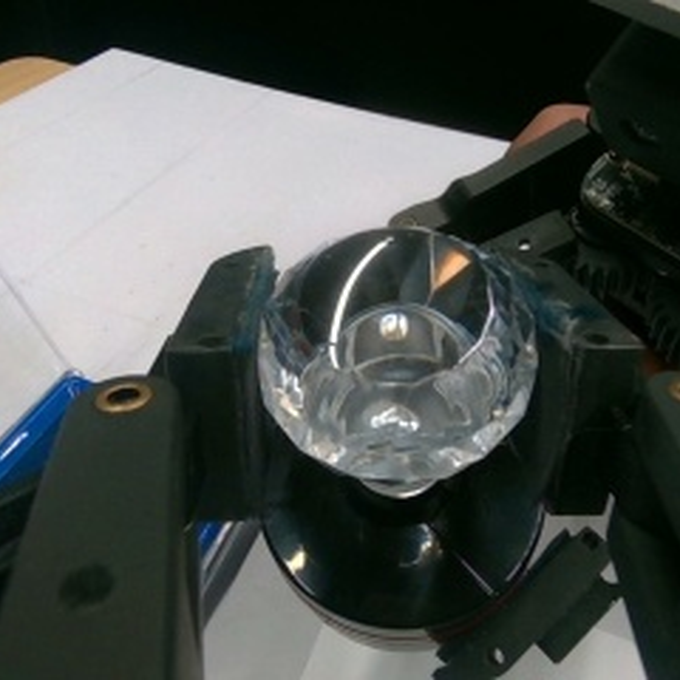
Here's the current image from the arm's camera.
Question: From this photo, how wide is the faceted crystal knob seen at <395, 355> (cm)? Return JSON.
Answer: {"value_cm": 4.1}

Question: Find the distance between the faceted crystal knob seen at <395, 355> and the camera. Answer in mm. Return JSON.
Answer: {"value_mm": 90}

